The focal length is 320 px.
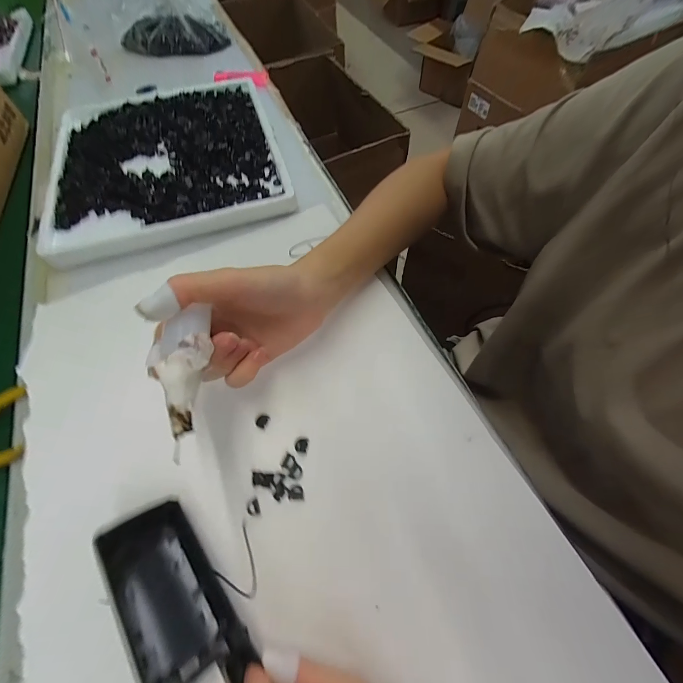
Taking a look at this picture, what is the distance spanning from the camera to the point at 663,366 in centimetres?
18.4

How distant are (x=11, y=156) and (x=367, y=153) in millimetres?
478

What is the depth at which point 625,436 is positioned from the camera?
0.210m

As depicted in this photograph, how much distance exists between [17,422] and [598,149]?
45.9 cm

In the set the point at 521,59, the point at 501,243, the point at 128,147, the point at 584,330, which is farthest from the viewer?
the point at 521,59

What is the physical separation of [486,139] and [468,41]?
1710 millimetres

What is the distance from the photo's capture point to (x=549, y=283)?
0.794ft

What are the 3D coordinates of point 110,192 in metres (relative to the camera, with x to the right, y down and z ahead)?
(-0.247, -0.159, 0.346)

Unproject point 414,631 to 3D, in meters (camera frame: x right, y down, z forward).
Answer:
(0.041, 0.163, 0.182)

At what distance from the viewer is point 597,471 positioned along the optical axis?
23.6cm

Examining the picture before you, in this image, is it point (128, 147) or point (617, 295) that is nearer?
point (617, 295)

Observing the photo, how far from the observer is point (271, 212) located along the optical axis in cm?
33.7

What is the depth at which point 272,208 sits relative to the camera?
33.5 centimetres

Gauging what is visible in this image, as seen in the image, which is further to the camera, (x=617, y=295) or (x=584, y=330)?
(x=584, y=330)

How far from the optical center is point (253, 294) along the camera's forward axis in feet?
0.656

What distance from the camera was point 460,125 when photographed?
1.194 meters

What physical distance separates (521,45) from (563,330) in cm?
95.5

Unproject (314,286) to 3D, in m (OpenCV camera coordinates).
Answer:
(-0.018, -0.038, 0.221)

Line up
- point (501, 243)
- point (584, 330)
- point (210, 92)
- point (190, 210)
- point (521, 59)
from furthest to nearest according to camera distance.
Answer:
1. point (521, 59)
2. point (210, 92)
3. point (190, 210)
4. point (501, 243)
5. point (584, 330)

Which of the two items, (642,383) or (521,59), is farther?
(521,59)

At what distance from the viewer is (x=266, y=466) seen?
0.740 ft

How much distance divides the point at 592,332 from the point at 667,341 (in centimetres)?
4.3

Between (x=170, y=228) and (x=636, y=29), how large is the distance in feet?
4.078
